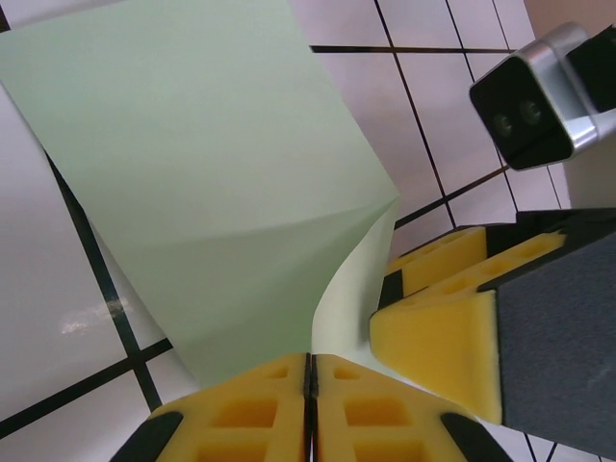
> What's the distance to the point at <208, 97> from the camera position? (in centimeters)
15.0
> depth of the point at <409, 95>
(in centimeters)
24.0
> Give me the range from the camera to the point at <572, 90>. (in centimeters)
11.9
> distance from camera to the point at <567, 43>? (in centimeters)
11.6
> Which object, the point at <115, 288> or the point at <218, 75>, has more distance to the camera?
point at <218, 75>
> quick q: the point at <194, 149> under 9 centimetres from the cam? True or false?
false
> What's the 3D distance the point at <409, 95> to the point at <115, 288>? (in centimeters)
20.4
